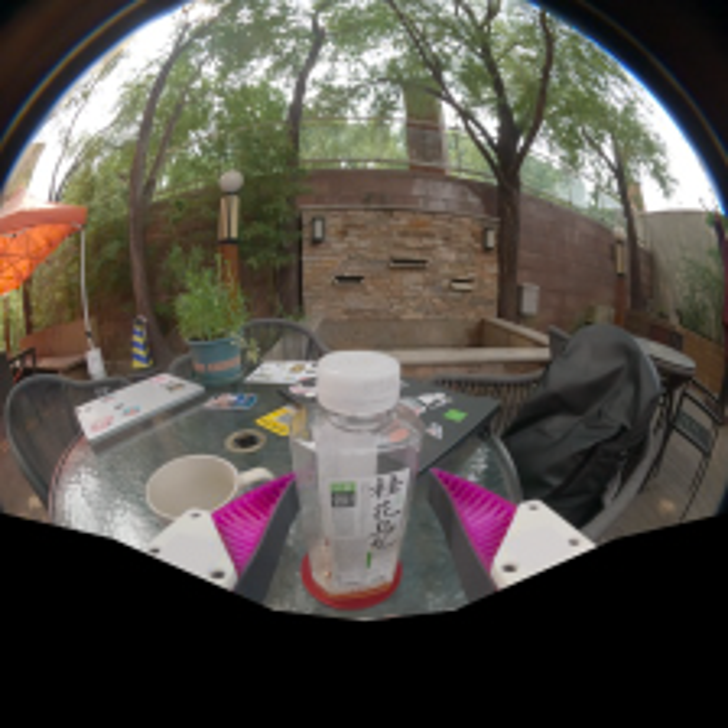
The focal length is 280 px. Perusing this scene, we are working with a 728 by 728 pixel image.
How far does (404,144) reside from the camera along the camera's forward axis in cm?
270.3

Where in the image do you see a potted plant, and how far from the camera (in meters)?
[212,313], 0.653 meters

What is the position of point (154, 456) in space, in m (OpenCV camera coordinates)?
(-0.330, 0.147, 0.330)

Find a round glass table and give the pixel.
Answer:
[99,489]

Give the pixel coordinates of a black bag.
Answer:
[586,407]

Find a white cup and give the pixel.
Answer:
[190,489]

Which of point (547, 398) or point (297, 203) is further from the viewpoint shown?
point (297, 203)

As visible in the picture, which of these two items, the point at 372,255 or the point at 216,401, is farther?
the point at 372,255

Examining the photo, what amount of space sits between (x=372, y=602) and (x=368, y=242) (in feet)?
10.857

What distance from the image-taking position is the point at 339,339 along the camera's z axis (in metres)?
3.373

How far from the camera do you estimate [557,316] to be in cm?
345.9

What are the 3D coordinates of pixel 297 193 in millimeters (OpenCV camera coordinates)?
(-741, -1832, 2621)

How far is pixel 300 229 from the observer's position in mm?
2974

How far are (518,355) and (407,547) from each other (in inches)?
81.47

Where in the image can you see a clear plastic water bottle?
(355, 482)

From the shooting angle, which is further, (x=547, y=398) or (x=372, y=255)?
(x=372, y=255)

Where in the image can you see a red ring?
(352, 589)

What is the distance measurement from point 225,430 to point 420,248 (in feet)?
10.438

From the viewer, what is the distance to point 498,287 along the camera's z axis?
3291 millimetres

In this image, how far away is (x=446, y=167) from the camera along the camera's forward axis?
2817 millimetres

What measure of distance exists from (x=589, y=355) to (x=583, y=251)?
4427 mm

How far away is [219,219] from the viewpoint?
2.142 metres

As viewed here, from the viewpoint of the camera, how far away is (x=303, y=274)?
3142mm
